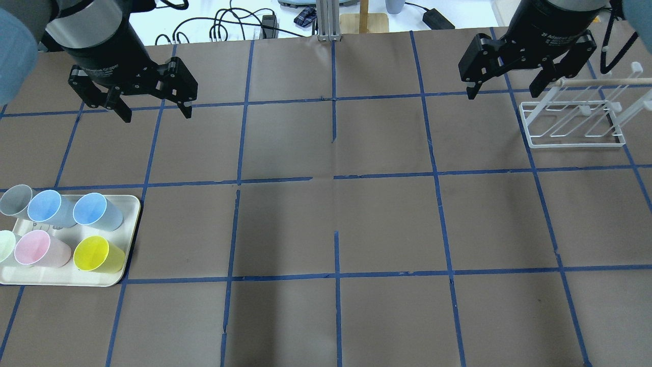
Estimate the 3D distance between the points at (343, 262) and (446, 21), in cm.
85.5
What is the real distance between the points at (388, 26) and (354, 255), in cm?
78.8
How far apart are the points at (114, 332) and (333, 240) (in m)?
0.510
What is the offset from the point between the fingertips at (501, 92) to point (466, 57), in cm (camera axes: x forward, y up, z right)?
-5.4, 3.1, -7.3
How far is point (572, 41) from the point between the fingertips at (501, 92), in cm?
13.6
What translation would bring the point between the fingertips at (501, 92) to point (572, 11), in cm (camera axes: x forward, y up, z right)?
-15.1, 4.4, -0.1
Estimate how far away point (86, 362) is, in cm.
74.2
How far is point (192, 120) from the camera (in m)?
0.982
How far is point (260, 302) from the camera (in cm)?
77.1
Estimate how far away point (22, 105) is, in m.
1.039
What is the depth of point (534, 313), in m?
0.735
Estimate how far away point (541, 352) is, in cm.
70.2
